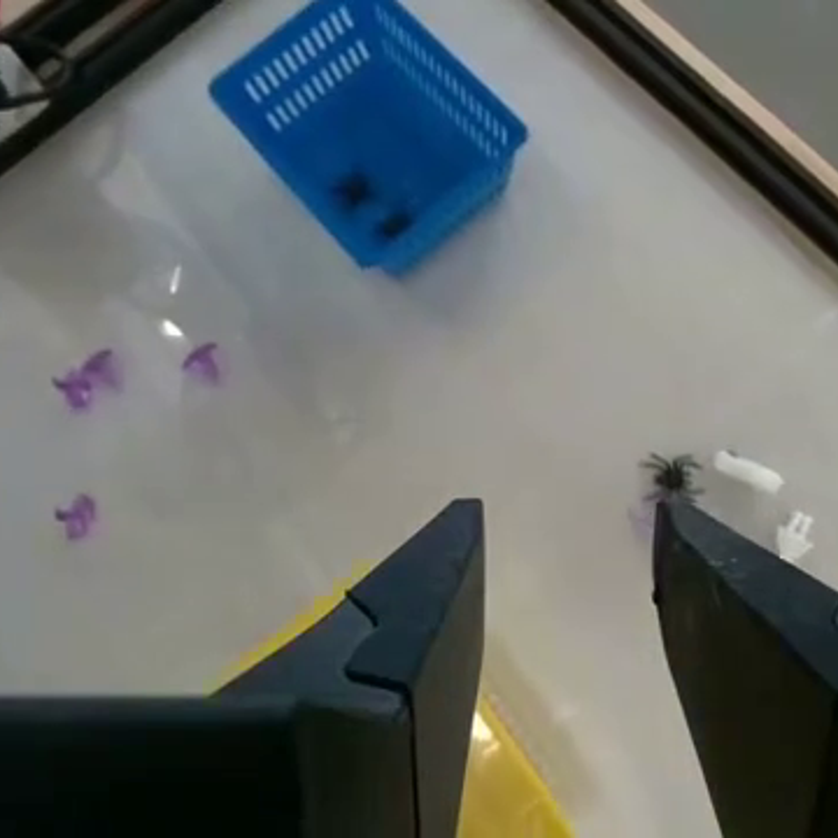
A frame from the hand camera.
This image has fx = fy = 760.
If the black spider located at [676, 469] moves right, does it get farther from the gripper? Yes or no? yes
in the photo, does the blue basket located at [366, 115] have to go down or up to get to the black spider located at [676, 469]? down
Going by the photo, to move the blue basket located at [366, 115] to where the black spider located at [676, 469] is, would you go right or left? right
